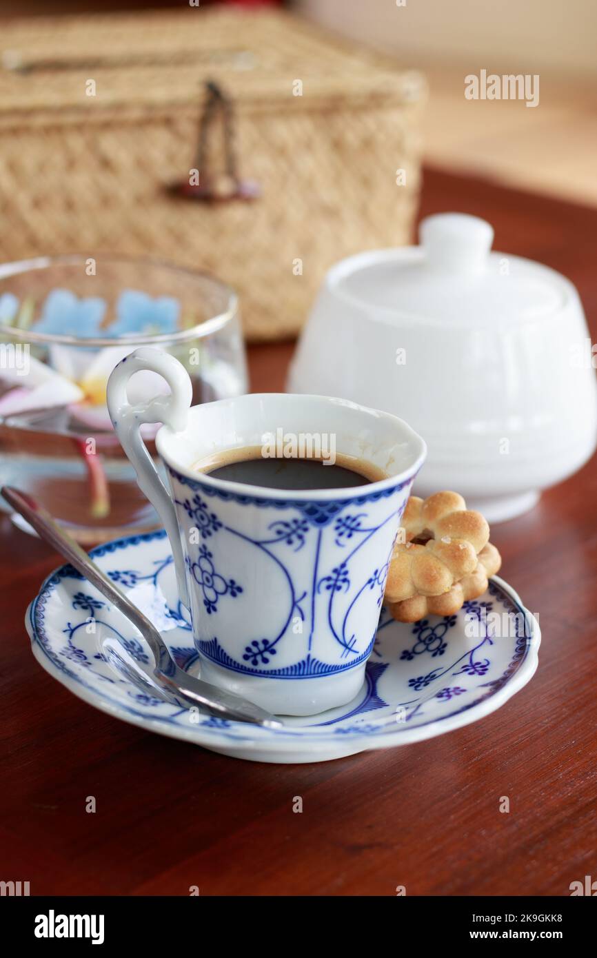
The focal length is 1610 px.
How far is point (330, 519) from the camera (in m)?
0.415
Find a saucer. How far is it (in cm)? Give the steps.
Pixel: (378, 715)
Edge pixels: (29, 634), (524, 684)
Apparent span = √((524 − 29)² + (684 − 634)²) = 498 px
True span ≈ 13.8 cm
Distance from the camera = focal length × true span / apparent span = 1610 × 13.8 / 498 = 44.6 cm
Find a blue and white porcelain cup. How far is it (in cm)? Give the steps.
Pixel: (271, 540)
Edge pixels: (159, 351), (346, 701)
Apparent span = √((346 − 159)² + (701 − 351)²) = 397 px
True span ≈ 10.7 cm
Distance from the camera = focal length × true span / apparent span = 1610 × 10.7 / 397 = 43.4 cm
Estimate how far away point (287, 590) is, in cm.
42.5
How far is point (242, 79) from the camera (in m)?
0.720
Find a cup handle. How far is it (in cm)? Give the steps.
Pixel: (133, 437)
Edge pixels: (141, 348), (187, 606)
Apparent span = √((187 − 141)² + (606 − 348)²) = 262 px
True span ≈ 7.3 cm
Distance from the camera = focal length × true span / apparent span = 1610 × 7.3 / 262 = 44.9 cm
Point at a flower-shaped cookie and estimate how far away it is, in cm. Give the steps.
Pixel: (439, 559)
Edge pixels: (409, 621), (464, 502)
Apparent span = √((464 − 409)² + (621 − 502)²) = 131 px
True span ≈ 3.8 cm
Distance from the camera = focal length × true span / apparent span = 1610 × 3.8 / 131 = 46.7 cm
